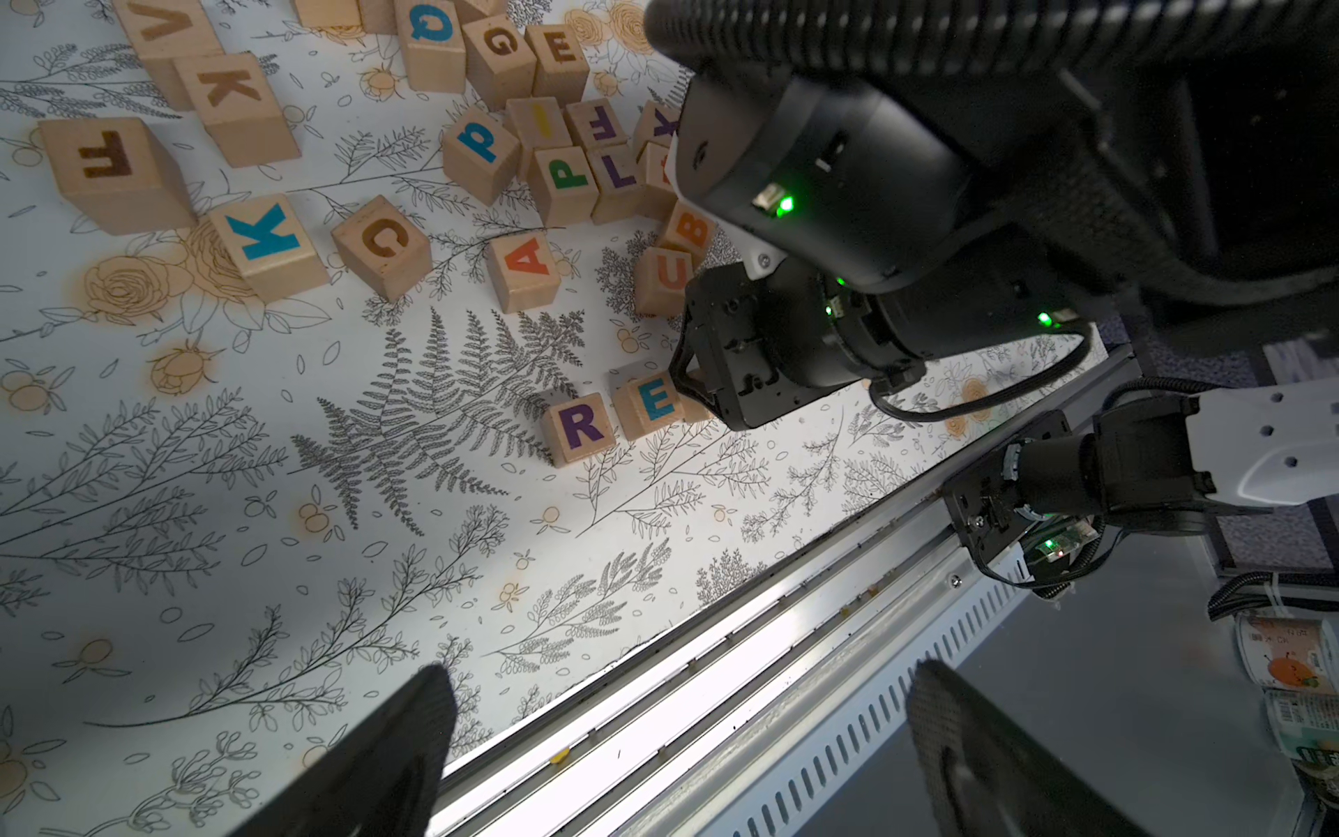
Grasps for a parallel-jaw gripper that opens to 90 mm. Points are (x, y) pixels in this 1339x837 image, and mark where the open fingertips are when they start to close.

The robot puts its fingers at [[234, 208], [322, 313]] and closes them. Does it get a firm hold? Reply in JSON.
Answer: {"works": true}

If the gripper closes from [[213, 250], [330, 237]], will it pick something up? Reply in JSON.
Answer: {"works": true}

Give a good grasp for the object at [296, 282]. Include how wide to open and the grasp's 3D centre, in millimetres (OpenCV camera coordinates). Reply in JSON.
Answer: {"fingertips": [[242, 308], [315, 214]], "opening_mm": 55, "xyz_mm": [-189, -70, 224]}

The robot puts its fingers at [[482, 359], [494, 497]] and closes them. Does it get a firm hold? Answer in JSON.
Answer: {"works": false, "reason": "misses"}

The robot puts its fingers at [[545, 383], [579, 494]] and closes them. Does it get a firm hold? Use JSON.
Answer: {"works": true}

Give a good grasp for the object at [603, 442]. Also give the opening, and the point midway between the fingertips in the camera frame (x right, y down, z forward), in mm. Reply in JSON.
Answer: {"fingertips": [[570, 370], [588, 499]], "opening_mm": 70, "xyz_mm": [-56, 10, 269]}

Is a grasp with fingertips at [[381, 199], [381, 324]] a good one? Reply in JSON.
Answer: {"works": true}

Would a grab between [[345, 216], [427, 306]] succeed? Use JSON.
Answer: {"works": true}

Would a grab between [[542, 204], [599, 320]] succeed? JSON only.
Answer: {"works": false, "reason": "misses"}

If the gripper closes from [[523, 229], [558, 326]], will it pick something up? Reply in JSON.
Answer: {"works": true}

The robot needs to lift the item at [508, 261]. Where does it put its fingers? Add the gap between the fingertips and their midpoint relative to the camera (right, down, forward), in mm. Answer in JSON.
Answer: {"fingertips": [[474, 292], [563, 272]], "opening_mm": 52, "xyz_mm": [-89, -72, 271]}

